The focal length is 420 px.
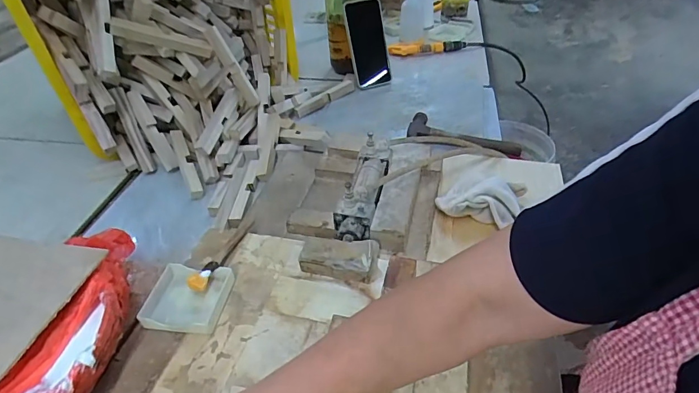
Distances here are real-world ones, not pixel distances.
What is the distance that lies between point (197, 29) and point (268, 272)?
44.5 centimetres

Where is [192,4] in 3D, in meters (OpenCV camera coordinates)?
(-0.257, -0.316, 0.689)

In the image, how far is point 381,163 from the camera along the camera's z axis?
1.844 feet

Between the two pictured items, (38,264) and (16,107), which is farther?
(16,107)

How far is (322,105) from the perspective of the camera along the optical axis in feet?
2.71

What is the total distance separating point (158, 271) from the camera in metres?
0.49

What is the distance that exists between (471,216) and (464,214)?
0.42 inches

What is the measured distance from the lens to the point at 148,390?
0.38m

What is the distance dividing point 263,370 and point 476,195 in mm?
313

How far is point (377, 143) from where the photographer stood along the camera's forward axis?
0.56 meters

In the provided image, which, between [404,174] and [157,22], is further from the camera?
[157,22]

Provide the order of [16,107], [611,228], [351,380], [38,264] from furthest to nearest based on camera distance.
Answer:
[16,107]
[38,264]
[351,380]
[611,228]

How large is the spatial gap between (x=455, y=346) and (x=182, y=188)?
0.50 m

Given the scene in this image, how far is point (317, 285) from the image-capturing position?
0.45 m

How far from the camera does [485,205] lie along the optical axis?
0.52 meters

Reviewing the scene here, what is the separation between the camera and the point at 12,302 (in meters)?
0.38

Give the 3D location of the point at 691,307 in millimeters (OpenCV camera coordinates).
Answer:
(170, 55, 202)

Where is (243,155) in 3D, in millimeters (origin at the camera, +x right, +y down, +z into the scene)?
(-178, -69, 703)

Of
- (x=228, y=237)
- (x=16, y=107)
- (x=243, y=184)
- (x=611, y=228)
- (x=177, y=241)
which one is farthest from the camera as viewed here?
(x=16, y=107)

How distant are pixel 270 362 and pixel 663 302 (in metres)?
0.31

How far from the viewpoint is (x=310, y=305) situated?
435 mm

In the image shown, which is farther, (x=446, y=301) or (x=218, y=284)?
(x=218, y=284)

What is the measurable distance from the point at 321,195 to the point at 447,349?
339 mm
